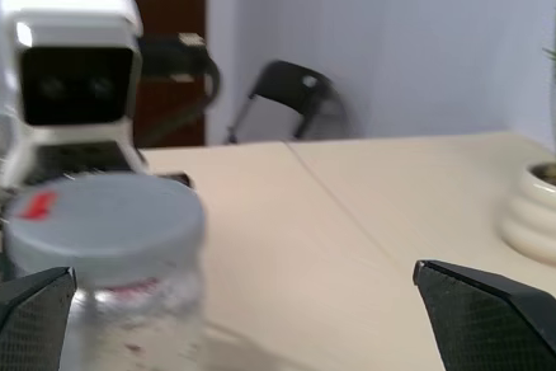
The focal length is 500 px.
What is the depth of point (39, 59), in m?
0.17
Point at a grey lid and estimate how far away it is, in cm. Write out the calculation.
Position in the image: (122, 229)
Endpoints: (5, 234), (203, 226)
Apparent size = √((203 − 5)² + (234 − 226)²) = 198 px
Actual size ≈ 4.8 cm
Distance from the camera = focal length × actual size / apparent size = 500 × 4.8 / 198 = 12.1 cm
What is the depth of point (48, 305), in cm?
8.7
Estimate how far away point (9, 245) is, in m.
0.12
